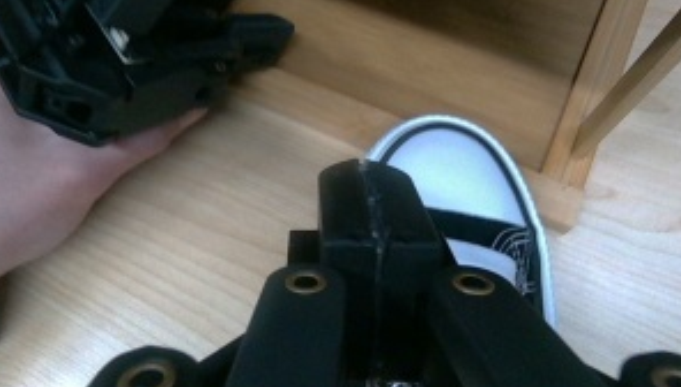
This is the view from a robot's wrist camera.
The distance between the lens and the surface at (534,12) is 11.2in.
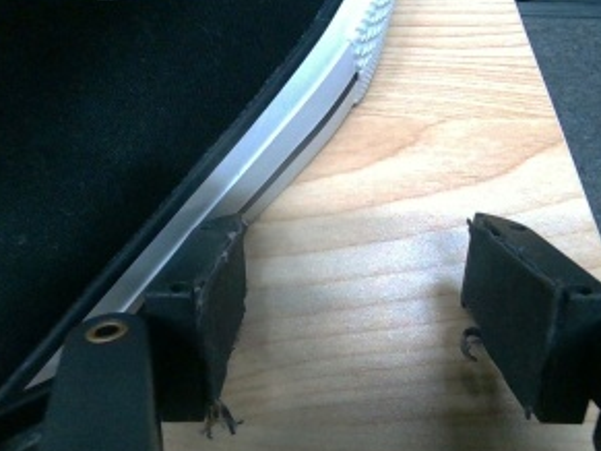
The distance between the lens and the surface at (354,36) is 4.6in.
